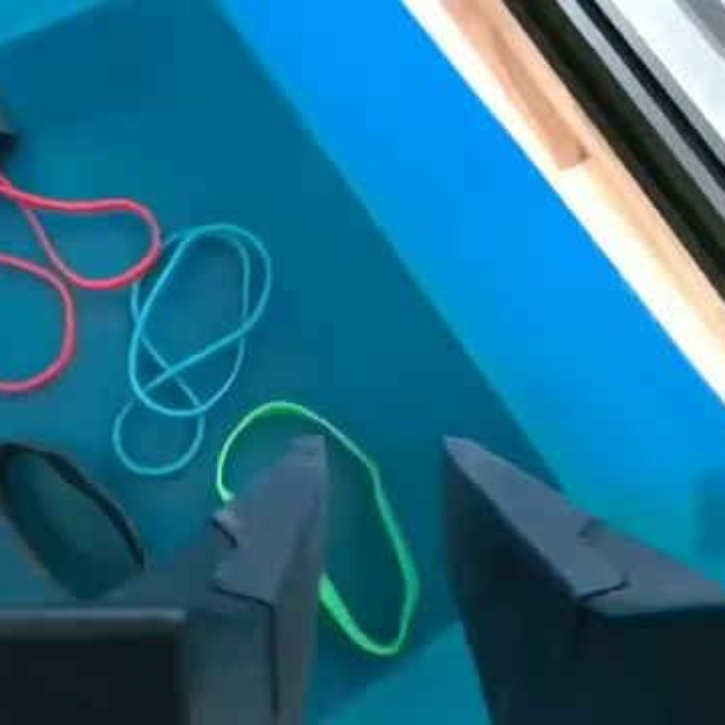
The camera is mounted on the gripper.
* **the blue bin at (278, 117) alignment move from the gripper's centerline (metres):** 0.028 left / 0.054 up
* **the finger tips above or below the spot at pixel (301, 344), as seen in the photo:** below
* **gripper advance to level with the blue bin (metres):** 0.138
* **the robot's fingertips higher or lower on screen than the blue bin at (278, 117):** lower
